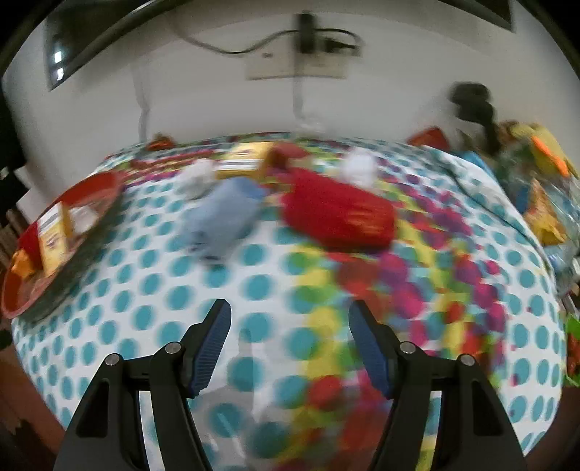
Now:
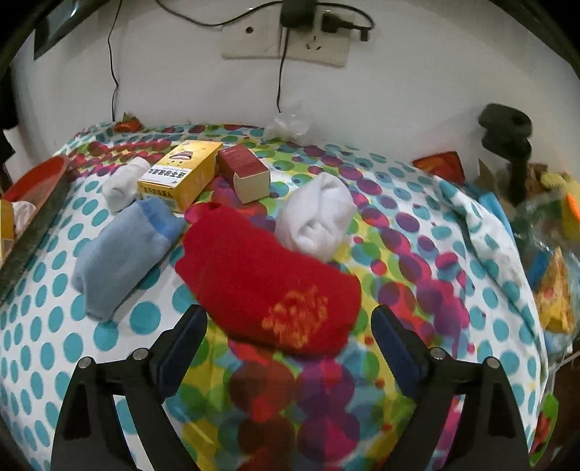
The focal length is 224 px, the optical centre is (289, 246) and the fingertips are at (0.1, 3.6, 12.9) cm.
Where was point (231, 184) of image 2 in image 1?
[284, 169]
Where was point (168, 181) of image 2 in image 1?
[247, 167]
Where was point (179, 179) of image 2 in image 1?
[257, 164]
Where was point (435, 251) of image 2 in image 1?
[436, 193]
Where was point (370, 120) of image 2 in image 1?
[369, 114]
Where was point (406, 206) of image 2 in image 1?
[409, 170]
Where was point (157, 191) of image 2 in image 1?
[237, 175]
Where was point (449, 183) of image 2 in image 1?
[436, 149]
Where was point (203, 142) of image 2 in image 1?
[253, 143]
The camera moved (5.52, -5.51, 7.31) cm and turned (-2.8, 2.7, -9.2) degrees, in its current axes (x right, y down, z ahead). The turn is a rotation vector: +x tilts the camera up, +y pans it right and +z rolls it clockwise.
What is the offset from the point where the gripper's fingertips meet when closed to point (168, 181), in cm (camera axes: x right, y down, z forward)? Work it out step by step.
In image 1: (247, 167)
Lens distortion: too large to triangulate
Depth by eye ≈ 16.3 cm
Right of the camera ≈ -10.2 cm
Down from the camera ≈ -5.4 cm
From the fingertips = (right, down, depth) − fingertips = (-10.2, -5.4, 16.3) − (0.1, 3.6, 12.9) = (-10.3, -9.0, 3.4) cm
Between the fingers? no
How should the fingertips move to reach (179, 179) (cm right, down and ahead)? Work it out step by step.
In image 1: (257, 164)
Lens distortion: too large to triangulate
Depth by eye ≈ 16.5 cm
Right of the camera ≈ -9.1 cm
Down from the camera ≈ -5.6 cm
From the fingertips = (right, down, depth) − fingertips = (-9.1, -5.6, 16.5) − (0.1, 3.6, 12.9) = (-9.2, -9.2, 3.6) cm
Between the fingers? no
